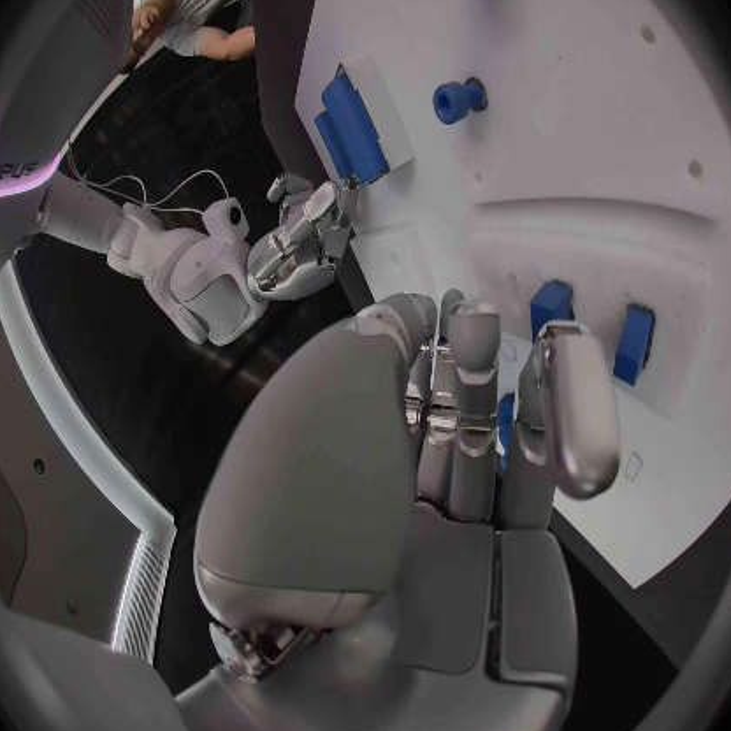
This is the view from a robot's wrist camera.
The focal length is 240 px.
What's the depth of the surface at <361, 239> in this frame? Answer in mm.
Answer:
approx. 273 mm
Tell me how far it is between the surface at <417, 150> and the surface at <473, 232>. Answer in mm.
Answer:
approx. 58 mm
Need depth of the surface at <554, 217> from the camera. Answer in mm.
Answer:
approx. 79 mm
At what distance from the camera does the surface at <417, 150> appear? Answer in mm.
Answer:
approx. 132 mm
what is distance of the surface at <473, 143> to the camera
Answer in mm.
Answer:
approx. 88 mm
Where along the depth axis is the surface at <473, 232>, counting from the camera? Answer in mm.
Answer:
approx. 128 mm
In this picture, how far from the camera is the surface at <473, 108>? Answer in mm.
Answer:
approx. 74 mm
